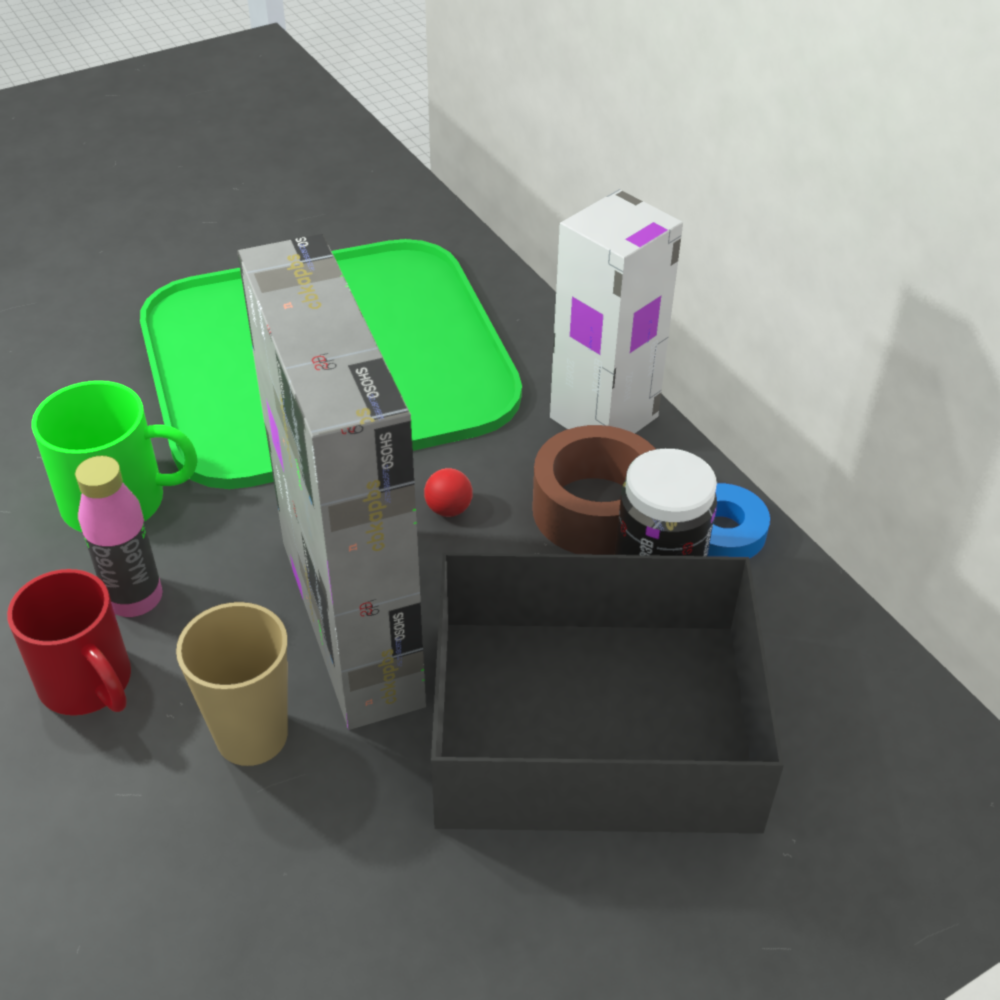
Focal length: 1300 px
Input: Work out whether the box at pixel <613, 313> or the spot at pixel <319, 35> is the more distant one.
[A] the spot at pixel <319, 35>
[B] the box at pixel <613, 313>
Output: [A] the spot at pixel <319, 35>
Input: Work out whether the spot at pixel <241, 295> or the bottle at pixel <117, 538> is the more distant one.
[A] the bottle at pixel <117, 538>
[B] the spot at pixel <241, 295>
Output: [B] the spot at pixel <241, 295>
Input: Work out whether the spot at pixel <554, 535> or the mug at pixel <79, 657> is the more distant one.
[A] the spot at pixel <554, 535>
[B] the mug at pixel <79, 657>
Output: [A] the spot at pixel <554, 535>
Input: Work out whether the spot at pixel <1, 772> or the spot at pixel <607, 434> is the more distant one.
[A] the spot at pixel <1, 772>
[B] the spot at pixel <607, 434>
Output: [B] the spot at pixel <607, 434>
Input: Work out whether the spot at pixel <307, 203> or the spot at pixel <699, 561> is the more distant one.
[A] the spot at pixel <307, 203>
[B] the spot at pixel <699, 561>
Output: [A] the spot at pixel <307, 203>
